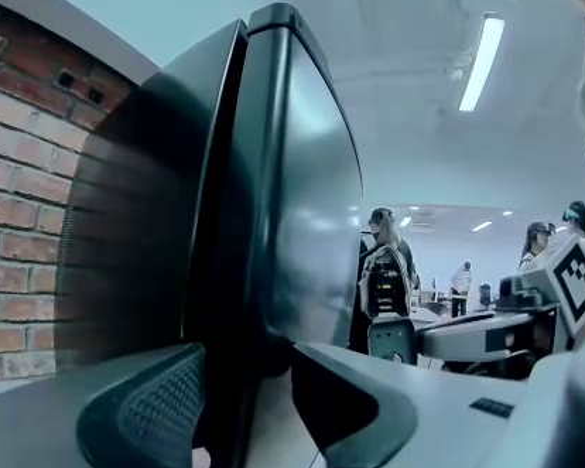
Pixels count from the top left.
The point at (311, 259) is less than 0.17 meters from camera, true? yes
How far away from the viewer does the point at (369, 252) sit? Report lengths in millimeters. 1433
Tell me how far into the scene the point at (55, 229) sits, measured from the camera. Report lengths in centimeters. 25
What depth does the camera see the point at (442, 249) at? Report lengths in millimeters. 4591
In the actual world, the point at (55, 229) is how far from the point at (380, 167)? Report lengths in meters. 3.65
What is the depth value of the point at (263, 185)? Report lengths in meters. 0.09
